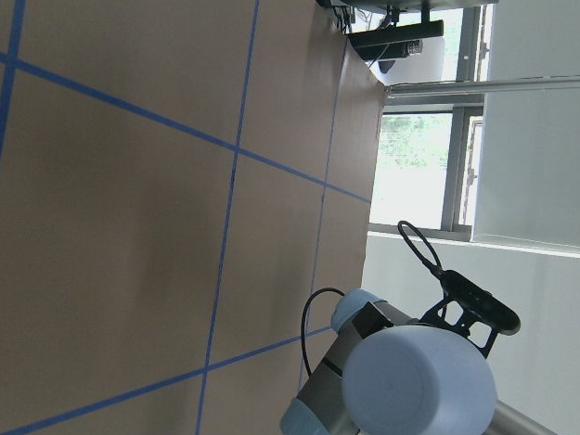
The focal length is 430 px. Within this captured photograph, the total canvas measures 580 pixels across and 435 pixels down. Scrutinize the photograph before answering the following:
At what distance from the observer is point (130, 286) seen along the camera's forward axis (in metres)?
0.593

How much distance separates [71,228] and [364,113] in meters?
1.002

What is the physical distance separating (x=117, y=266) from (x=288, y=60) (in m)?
0.557

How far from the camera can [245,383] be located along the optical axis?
0.877m

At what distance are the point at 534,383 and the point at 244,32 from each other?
220.9cm

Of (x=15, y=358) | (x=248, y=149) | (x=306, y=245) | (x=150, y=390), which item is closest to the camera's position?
(x=15, y=358)

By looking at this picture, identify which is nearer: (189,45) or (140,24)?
(140,24)

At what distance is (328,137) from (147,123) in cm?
60.1

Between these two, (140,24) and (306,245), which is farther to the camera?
(306,245)

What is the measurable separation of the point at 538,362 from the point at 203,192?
2117 millimetres

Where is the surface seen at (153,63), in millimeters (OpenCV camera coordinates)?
(-187, -211, 591)

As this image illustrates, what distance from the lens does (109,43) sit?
52.7cm

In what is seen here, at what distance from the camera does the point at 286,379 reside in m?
1.039

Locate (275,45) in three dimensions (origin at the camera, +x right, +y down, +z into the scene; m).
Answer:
(-0.029, -0.338, 0.850)

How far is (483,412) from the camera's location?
36.2 centimetres

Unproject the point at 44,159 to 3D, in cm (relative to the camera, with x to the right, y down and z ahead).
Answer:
(-26.8, -6.4, 47.0)

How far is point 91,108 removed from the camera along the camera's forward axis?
1.689 ft

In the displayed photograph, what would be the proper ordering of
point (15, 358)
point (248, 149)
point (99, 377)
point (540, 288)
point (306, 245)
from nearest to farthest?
point (15, 358) < point (99, 377) < point (248, 149) < point (306, 245) < point (540, 288)

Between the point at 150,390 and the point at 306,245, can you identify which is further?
the point at 306,245

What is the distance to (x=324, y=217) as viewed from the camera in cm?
113.6

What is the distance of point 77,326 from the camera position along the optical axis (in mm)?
527

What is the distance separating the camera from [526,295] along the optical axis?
7.137 feet

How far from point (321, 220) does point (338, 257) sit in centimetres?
18.0
